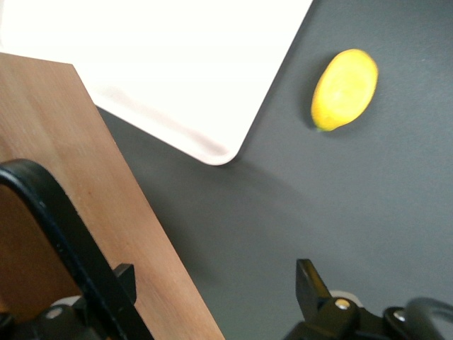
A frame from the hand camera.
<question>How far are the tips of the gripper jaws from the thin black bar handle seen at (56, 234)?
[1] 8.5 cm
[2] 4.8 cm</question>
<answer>1</answer>
